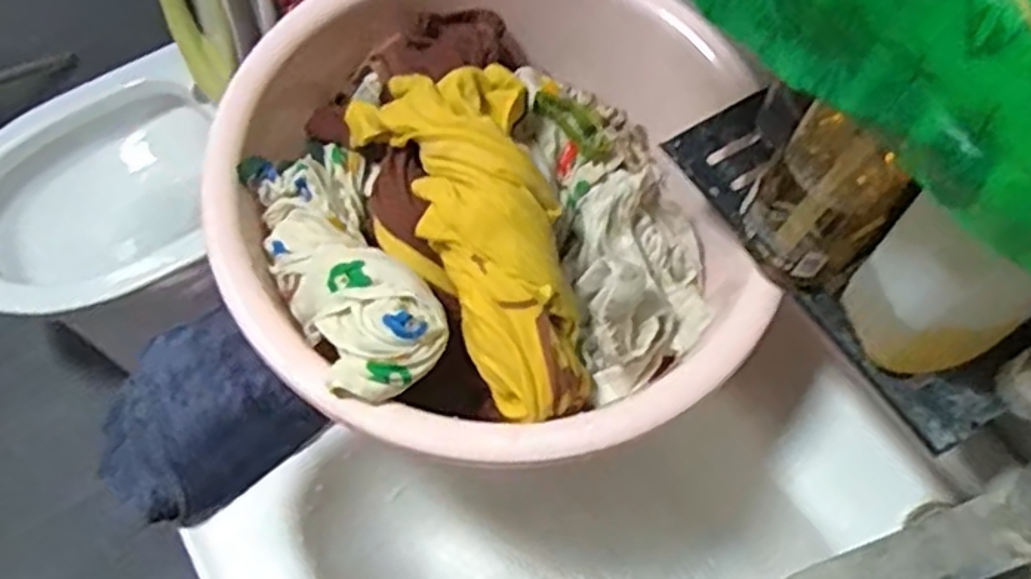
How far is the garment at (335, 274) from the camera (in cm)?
52.8
